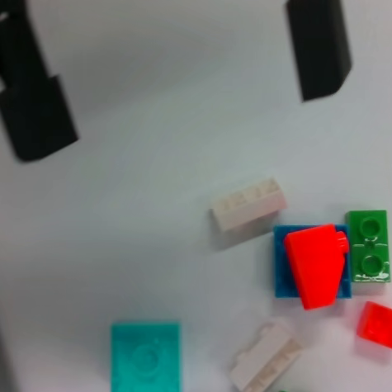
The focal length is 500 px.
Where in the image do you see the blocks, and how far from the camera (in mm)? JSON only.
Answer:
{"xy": [317, 266], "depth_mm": 207}

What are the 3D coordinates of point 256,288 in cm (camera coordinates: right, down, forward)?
(2.8, 4.3, 23.4)

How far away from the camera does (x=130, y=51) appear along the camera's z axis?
10.12 inches

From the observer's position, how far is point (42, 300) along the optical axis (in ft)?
0.797

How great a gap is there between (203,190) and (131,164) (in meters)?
0.038

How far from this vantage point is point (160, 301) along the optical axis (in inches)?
9.34

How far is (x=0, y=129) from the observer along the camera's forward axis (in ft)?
0.849

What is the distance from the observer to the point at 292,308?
0.231m

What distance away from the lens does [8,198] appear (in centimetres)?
25.3

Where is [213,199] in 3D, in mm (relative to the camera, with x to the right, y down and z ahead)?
(8, 2, 242)

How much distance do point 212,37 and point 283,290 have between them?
12.9 centimetres

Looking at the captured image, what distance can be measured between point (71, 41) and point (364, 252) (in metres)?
0.177

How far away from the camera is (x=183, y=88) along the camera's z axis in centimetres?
25.1

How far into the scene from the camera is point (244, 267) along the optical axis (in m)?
0.236

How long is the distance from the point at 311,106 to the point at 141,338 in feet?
0.439
